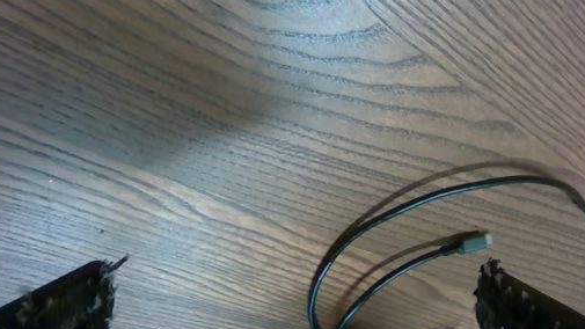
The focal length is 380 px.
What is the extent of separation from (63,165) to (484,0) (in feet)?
0.74

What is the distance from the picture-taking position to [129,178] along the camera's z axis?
0.623ft

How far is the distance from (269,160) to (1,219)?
0.436ft

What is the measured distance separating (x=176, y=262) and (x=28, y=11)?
0.14 meters

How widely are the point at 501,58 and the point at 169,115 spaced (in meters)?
0.18

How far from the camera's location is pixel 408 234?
25.5 centimetres

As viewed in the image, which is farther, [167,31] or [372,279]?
[372,279]

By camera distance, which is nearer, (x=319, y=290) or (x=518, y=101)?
(x=518, y=101)

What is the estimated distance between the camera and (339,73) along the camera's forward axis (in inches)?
7.50

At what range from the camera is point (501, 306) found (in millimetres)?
85

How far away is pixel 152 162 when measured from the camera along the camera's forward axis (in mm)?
189

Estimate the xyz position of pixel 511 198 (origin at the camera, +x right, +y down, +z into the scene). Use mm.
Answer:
(156, 24, 264)

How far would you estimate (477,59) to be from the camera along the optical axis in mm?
206

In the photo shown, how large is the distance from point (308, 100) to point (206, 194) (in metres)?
0.07

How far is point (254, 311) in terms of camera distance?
0.25 m

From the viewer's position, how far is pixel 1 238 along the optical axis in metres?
0.19

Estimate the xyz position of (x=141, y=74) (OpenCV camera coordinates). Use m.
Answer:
(-0.067, -0.040, 0.169)

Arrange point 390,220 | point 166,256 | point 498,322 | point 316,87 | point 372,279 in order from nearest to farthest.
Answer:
point 498,322, point 316,87, point 166,256, point 390,220, point 372,279

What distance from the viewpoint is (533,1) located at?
198 millimetres

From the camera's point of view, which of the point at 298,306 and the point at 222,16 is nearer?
the point at 222,16

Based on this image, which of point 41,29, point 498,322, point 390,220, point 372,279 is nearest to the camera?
point 498,322

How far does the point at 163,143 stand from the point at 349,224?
122 mm

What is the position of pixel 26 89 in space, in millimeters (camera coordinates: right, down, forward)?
(-114, -32, 161)
